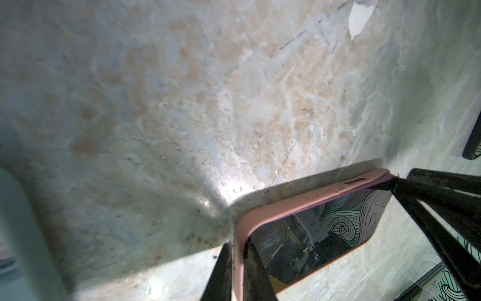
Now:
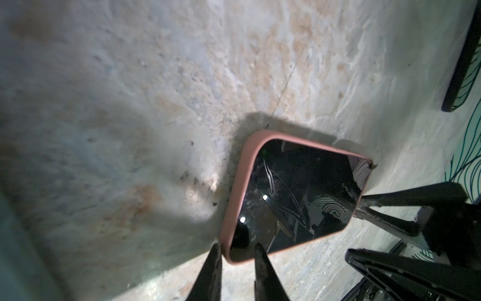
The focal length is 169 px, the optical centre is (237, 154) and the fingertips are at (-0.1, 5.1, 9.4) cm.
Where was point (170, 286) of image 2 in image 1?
out of view
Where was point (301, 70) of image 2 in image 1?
[302, 143]
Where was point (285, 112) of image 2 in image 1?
[285, 178]
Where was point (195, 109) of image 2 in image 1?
[203, 185]
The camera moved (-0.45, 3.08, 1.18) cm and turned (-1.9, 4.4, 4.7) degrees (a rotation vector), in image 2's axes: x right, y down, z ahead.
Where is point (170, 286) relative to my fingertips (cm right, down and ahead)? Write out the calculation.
Same point in image 1: out of view, so can't triangulate
Depth ≈ 9.2 cm
Right of the camera ≈ -3.6 cm
Down from the camera ≈ 6.7 cm
From the fingertips = (right, down, depth) - fingertips = (-3.6, 6.7, 9.2) - (-0.1, 5.1, 9.4) = (-3.5, 1.6, -0.2) cm
If I closed now, would that point be between the fingertips? maybe
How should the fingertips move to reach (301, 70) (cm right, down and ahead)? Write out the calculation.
Same point in image 1: (302, 143)
Lens distortion: small
Without the rotation = (302, 143) rotated by (1.9, -4.4, -4.7) degrees = (286, 133)
Parallax in y = 133 - 70 = 63 px
Pixels from centre = 133 - 154 = -21 px
Depth = (focal length × move down - pixels from centre × move ahead) / parallax = (169 × 3.08 - (-21) × 1.18) / 63 = (520.52 - (-24.78)) / 63 = 545.3 / 63 = 8.7 cm
Right of the camera ≈ 3.3 cm
Down from the camera ≈ -4.1 cm
From the fingertips = (right, down, depth) - fingertips = (3.3, -4.1, 8.7) - (-0.1, 5.1, 9.4) = (3.4, -9.2, -0.7) cm
If I closed now, would that point be between the fingertips? no
